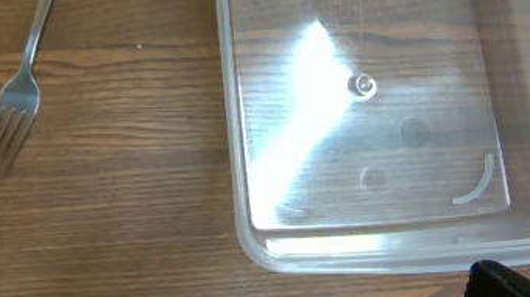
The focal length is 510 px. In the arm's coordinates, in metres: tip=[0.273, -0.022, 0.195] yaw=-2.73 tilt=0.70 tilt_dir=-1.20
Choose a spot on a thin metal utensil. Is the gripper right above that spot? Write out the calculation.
Thin metal utensil: pixel (22, 94)
Going straight down, the gripper lands at: (205, 241)
Offset right in the picture: about -0.113 m
Offset up in the picture: about 0.086 m
Picture right, in the arm's axes = (cos(yaw), sin(yaw)) = (cos(-2.73), sin(-2.73)) = (-0.916, -0.400)
Picture up, in the arm's axes = (-sin(yaw), cos(yaw)) = (0.400, -0.916)
Move = offset right * picture right + offset up * picture up = -0.113 * (-0.916, -0.400) + 0.086 * (0.400, -0.916) = (0.138, -0.034) m
Target = tip + move = (0.273, -0.022) + (0.138, -0.034) = (0.411, -0.056) m
Length of the move = sqrt(0.138^2 + (-0.034)^2) = 0.142 m
Lined up (within 0.02 m)? 0.142 >= 0.02, so no
